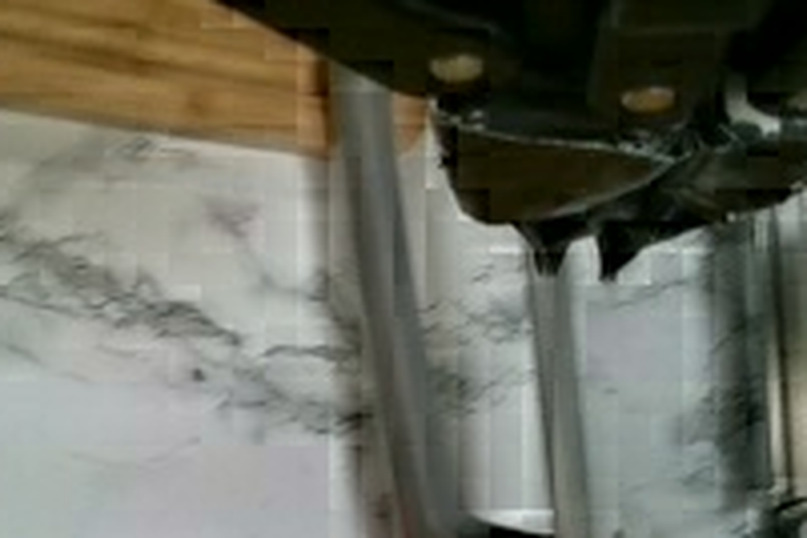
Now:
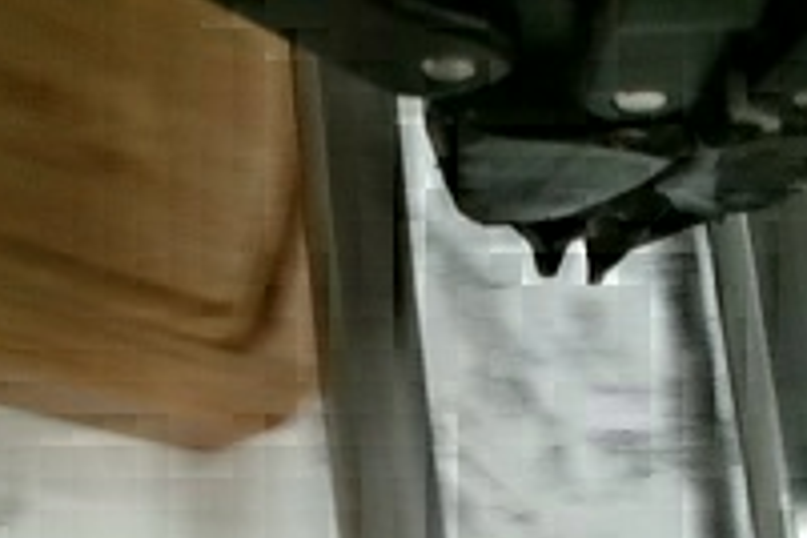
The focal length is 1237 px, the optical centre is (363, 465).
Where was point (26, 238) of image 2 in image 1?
[257, 43]
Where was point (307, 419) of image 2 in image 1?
[428, 128]
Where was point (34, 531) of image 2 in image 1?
[269, 221]
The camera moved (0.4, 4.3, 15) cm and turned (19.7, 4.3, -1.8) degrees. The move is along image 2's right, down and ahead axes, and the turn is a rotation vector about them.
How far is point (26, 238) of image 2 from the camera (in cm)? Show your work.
In image 1: (257, 43)
Lens distortion: small
Without the rotation = (257, 43) rotated by (-19.7, -4.3, 1.8) degrees = (176, 478)
Disparity in y = 478 - 238 = 240 px
Pixels from centre = 478 - 465 = 13 px
Depth = (focal length * move down - pixels from centre * move ahead) / disparity = (1237 * 4.3 - 13 * 15) / 240 = (5319.1 - 195) / 240 = 5124.1 / 240 = 21.4 cm
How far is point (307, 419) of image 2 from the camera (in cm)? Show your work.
In image 1: (428, 128)
Lens distortion: small
Without the rotation = (428, 128) rotated by (-19.7, -4.3, 1.8) degrees = (337, 562)
Disparity in y = 562 - 419 = 143 px
Pixels from centre = 562 - 465 = 97 px
Depth = (focal length * move down - pixels from centre * move ahead) / disparity = (1237 * 4.3 - 97 * 15) / 143 = (5319.1 - 1455) / 143 = 3864.1 / 143 = 27.0 cm
